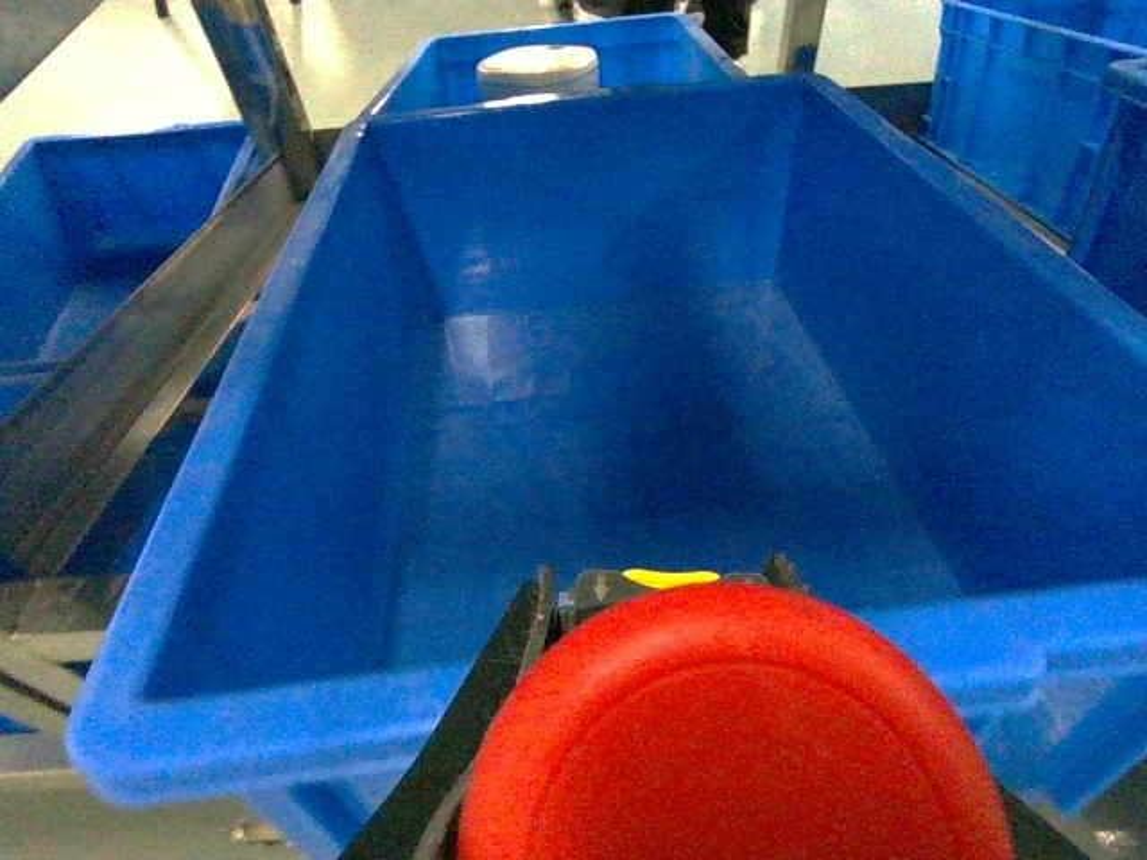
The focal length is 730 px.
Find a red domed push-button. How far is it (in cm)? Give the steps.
Location: (735, 724)
Edges: (493, 721), (963, 721)
Apparent size = 963 − 493 = 470 px
Actual size ≈ 4.0 cm
Distance from the camera = focal length × actual size / apparent size = 730 × 4.0 / 470 = 6.2 cm
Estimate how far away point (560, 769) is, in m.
0.057
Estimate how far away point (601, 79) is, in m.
0.924
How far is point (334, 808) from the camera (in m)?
0.209
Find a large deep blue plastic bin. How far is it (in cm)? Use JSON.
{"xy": [233, 536], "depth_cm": 23.8}
